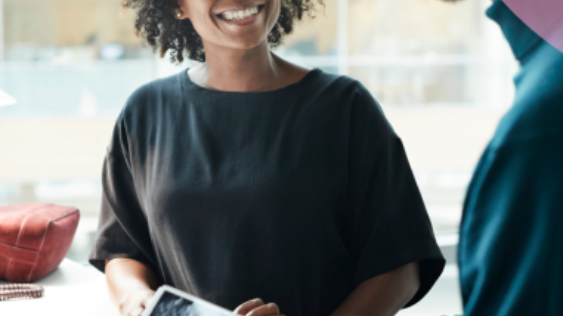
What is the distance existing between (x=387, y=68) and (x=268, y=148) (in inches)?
224

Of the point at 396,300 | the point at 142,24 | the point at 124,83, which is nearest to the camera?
the point at 396,300

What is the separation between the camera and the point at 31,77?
6666 mm

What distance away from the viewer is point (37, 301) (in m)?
1.92

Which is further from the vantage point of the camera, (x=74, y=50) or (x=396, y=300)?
(x=74, y=50)

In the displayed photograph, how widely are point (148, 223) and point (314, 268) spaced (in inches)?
14.7

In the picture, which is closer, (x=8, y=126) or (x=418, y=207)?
(x=418, y=207)

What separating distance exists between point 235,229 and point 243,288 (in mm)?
114

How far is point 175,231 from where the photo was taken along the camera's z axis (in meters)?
1.58

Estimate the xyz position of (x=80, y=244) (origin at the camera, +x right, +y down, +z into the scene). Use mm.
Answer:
(-1338, 576, 5357)

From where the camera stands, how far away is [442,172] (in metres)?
7.64

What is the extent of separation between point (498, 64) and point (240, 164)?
6.13 meters

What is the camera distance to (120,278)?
163cm

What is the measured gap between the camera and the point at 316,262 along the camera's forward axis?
155cm

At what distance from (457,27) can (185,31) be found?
5872 millimetres

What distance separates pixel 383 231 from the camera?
1.53 m

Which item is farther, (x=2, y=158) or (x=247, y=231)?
(x=2, y=158)

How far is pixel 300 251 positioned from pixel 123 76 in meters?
5.46

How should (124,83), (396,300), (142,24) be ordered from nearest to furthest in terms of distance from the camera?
(396,300) < (142,24) < (124,83)

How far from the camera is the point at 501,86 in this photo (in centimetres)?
747

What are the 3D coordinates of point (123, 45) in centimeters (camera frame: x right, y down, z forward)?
(-135, -97, 689)

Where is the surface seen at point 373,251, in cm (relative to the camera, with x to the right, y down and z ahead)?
(17, 17, 153)

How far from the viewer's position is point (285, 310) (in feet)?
5.09
